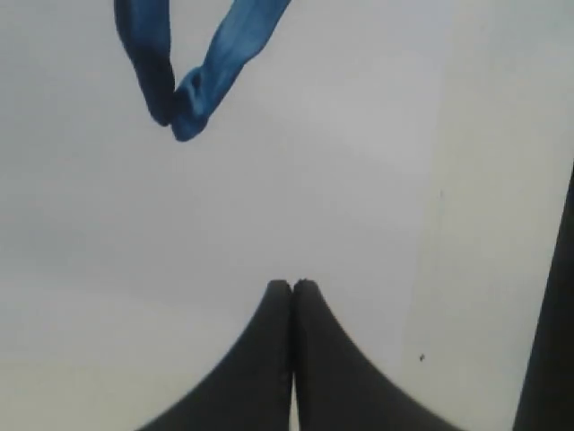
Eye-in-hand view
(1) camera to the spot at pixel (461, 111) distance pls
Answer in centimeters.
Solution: The depth is 23.8 cm.
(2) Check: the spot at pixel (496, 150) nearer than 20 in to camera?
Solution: Yes
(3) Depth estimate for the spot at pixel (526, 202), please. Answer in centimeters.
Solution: It's about 25.2 cm away.
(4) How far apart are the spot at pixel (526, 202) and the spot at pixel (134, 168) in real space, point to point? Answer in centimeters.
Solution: roughly 21.1 cm
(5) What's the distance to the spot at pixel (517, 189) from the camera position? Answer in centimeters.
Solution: Estimated at 25.0 cm.
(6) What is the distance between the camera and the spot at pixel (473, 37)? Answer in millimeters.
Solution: Roughly 243 mm from the viewpoint.
